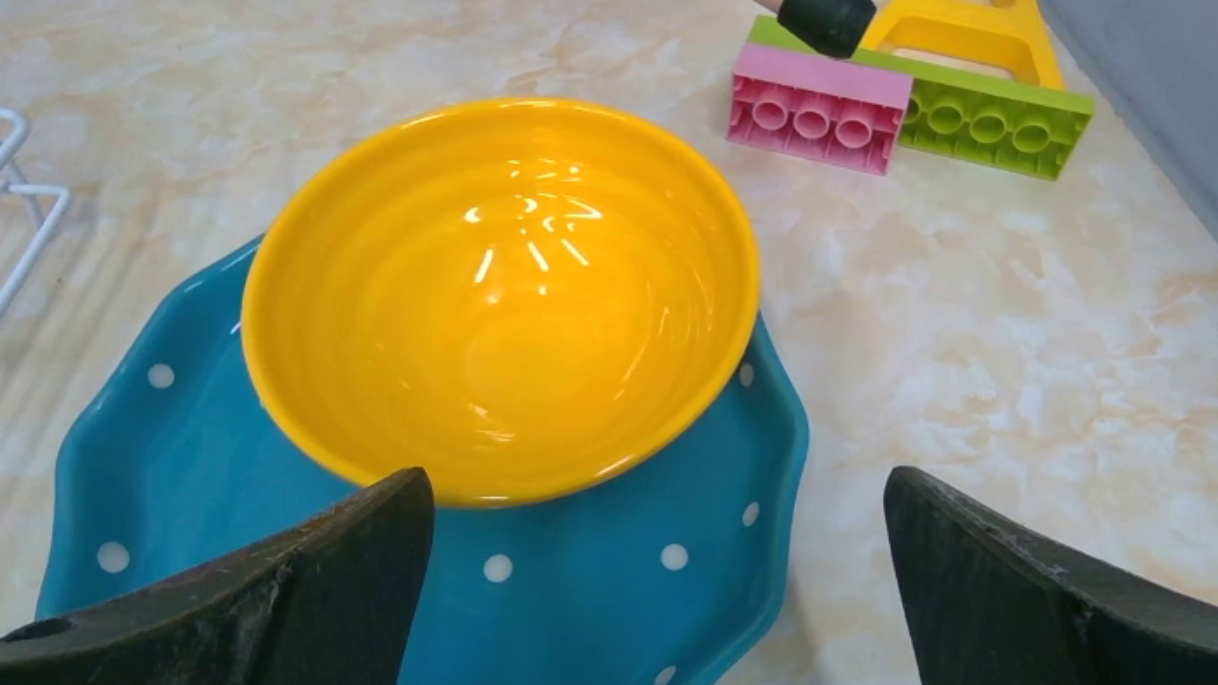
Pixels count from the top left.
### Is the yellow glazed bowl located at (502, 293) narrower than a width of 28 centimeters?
Yes.

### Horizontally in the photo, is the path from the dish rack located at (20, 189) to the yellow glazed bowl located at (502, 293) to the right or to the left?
right

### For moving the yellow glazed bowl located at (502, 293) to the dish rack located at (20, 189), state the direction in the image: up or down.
up

